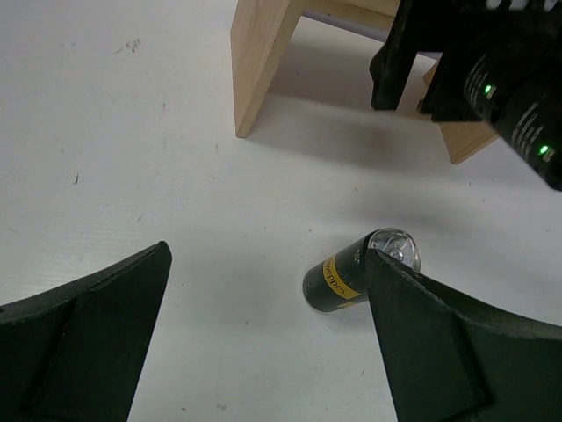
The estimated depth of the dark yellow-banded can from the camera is 0.337 meters.
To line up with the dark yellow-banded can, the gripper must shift right.
